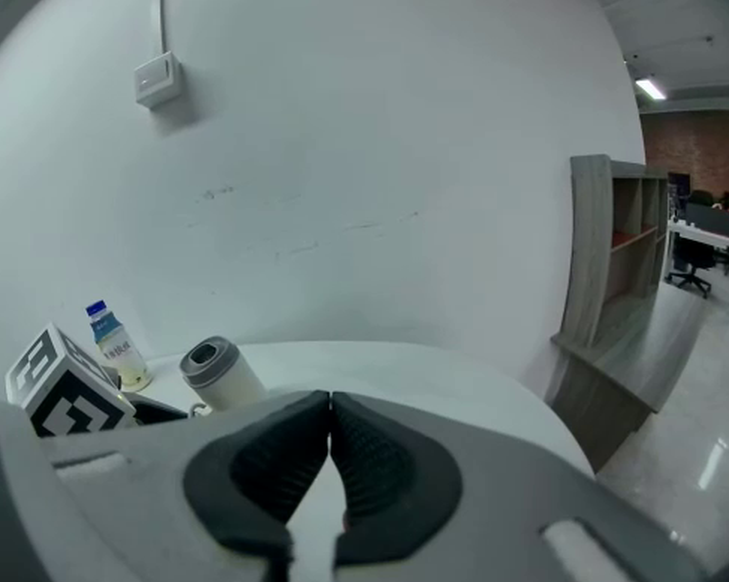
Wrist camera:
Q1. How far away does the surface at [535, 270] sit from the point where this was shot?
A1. roughly 62.0 cm

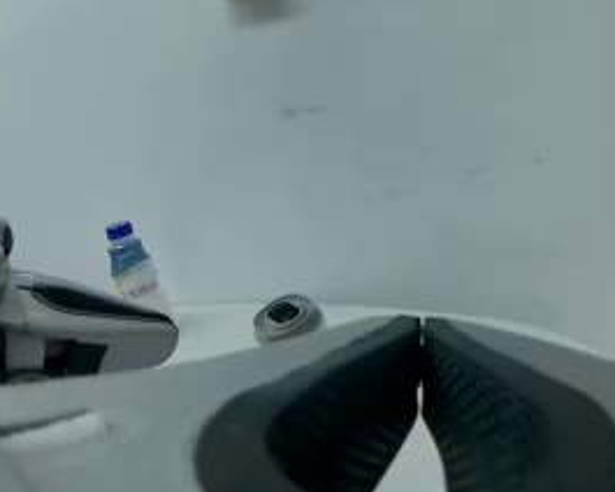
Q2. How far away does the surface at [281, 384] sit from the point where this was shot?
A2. roughly 8.1 cm

